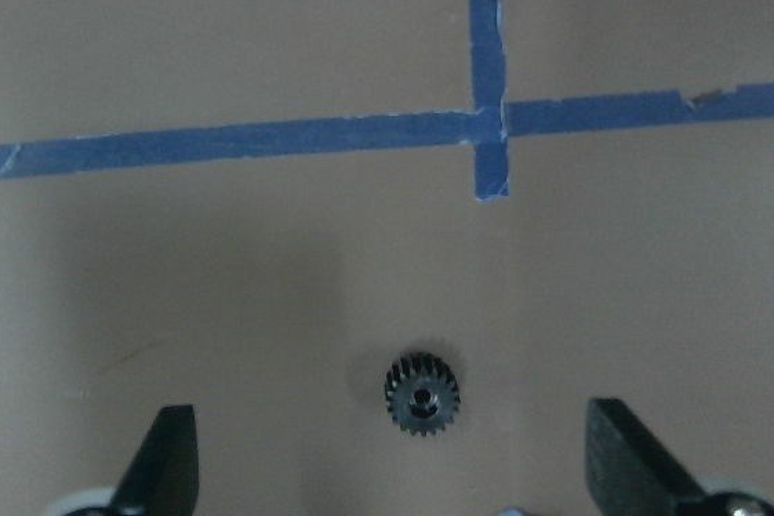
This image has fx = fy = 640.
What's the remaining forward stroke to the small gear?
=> Approximately 3.2 centimetres.
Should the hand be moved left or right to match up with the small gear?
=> Right.
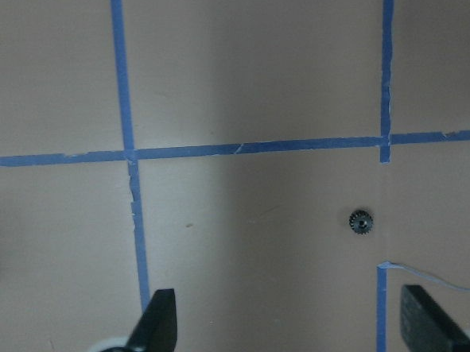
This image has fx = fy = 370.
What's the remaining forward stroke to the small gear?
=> Approximately 19.8 centimetres.
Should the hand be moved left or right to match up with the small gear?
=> Right.
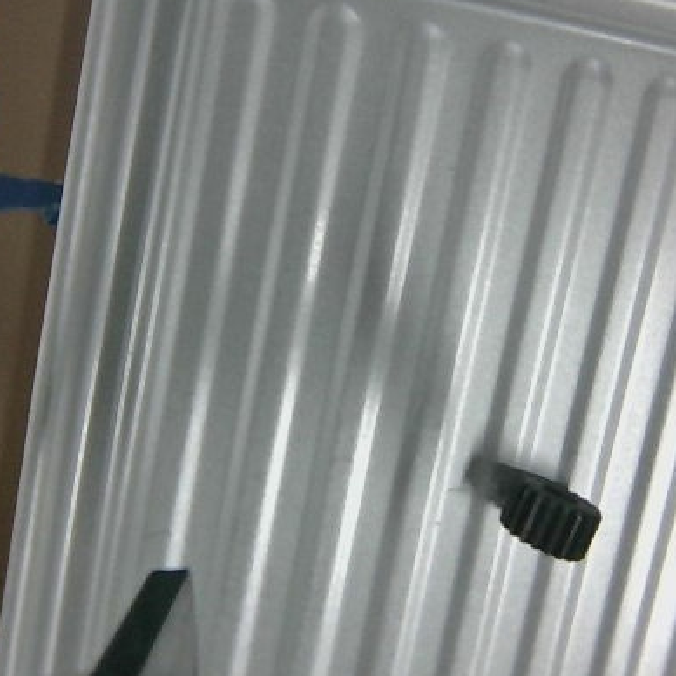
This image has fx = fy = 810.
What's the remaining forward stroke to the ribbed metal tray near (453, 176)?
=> Approximately 3.7 centimetres.
